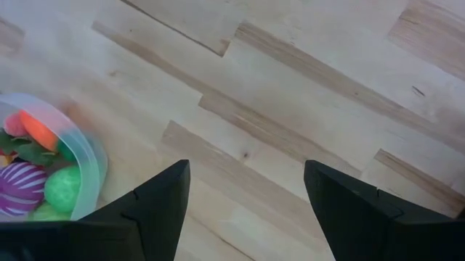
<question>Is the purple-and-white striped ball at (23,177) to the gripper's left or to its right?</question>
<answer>Left</answer>
